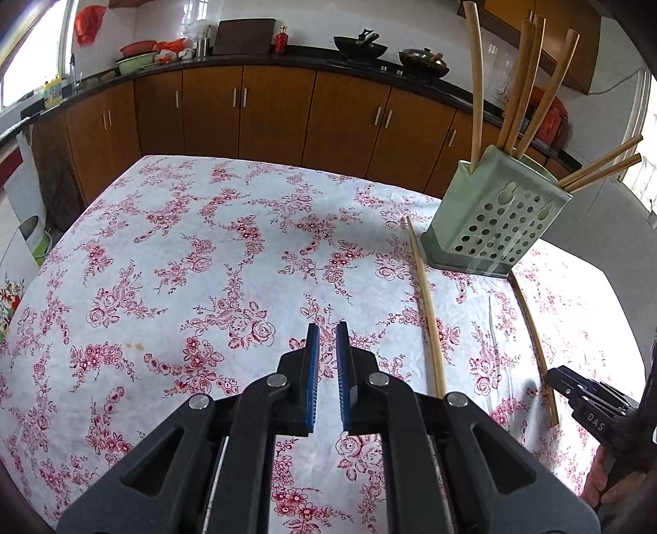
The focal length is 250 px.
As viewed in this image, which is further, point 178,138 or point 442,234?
point 178,138

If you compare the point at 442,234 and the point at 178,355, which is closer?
the point at 178,355

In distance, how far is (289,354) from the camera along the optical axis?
0.10m

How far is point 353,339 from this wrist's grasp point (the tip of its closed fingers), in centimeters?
5.6

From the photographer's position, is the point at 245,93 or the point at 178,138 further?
the point at 178,138

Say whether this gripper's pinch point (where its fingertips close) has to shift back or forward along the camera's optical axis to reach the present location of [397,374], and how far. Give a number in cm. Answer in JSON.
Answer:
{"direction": "forward", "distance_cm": 3.6}

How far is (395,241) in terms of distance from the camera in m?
0.27

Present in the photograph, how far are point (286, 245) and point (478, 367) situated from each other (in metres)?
0.21

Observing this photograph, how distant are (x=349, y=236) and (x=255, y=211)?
4.07 inches

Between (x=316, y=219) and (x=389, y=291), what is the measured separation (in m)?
0.11

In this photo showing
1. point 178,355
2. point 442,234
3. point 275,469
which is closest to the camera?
point 275,469

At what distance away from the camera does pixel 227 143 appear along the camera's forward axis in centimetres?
124.7

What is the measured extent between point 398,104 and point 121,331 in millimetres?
1359

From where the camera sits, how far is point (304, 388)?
0.251ft

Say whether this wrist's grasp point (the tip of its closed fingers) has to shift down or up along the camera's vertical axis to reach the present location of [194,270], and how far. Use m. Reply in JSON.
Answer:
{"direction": "up", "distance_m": 0.032}

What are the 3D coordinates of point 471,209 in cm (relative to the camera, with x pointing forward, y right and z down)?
(19.7, 12.9, -5.1)

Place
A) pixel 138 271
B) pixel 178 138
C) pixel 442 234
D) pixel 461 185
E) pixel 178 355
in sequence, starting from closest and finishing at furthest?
pixel 178 355, pixel 138 271, pixel 461 185, pixel 442 234, pixel 178 138

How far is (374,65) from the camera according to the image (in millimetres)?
1075

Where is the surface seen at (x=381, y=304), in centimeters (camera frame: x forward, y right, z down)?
(20.7, 4.5, 3.2)

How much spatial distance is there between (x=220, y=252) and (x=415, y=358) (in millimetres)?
186

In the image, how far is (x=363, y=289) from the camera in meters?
0.21

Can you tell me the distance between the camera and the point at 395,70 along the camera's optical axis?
107.3 cm

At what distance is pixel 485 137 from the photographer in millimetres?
1097

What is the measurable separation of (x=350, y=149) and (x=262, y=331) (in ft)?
4.28

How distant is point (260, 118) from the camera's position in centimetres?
114.1

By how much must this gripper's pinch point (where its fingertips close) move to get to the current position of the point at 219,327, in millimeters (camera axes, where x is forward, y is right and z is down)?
(35, -77, 8)

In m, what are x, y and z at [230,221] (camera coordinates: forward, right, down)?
(0.241, -0.098, -0.046)
